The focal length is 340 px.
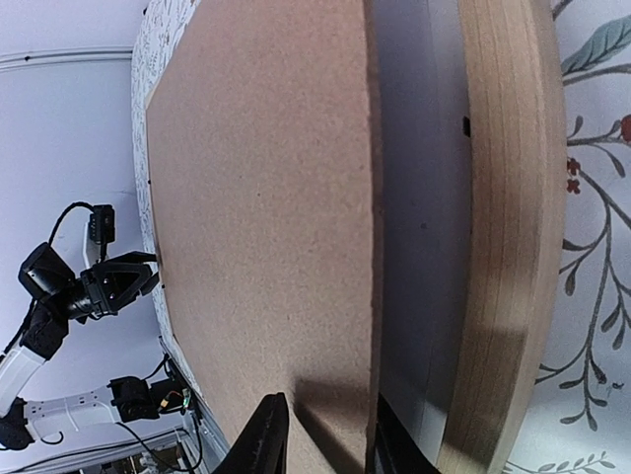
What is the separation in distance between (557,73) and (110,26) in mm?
810

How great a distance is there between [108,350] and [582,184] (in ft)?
3.014

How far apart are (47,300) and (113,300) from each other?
137mm

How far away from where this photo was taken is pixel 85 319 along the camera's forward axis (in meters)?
0.423

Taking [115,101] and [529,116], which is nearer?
[529,116]

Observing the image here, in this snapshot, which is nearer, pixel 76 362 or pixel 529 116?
pixel 529 116

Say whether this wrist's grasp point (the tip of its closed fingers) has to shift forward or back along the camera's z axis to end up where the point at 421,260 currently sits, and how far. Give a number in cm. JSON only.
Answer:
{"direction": "forward", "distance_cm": 1.9}

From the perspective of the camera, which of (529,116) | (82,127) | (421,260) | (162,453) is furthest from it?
(162,453)

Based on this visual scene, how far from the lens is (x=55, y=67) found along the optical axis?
1.894 feet

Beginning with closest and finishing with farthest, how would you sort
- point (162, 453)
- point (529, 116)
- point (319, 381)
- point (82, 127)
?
point (529, 116)
point (319, 381)
point (82, 127)
point (162, 453)

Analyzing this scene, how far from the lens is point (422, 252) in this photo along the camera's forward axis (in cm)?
11.2

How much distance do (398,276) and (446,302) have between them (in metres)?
0.022

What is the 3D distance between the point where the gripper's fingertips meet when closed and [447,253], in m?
0.063

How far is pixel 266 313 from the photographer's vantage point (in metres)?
0.116

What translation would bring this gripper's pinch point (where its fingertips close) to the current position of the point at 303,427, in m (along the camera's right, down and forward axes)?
(-0.006, 0.013, 0.009)

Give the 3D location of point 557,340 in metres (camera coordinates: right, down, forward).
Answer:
(0.070, 0.030, 0.077)

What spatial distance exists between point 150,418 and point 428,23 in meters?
0.698

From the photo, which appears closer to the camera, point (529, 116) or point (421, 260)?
point (529, 116)

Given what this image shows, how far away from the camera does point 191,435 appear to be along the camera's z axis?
0.721 metres

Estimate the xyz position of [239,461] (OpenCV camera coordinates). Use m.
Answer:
(-0.016, 0.047, 0.058)

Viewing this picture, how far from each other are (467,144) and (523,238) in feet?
0.113

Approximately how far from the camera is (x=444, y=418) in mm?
111

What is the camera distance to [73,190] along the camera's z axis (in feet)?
2.099

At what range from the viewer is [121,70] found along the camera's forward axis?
0.685m

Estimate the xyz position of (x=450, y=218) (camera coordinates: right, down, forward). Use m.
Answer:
(0.042, -0.005, 0.101)

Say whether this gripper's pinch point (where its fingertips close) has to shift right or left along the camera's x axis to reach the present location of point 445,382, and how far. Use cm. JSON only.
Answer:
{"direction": "right", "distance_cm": 4.5}

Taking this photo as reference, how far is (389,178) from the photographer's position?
118mm
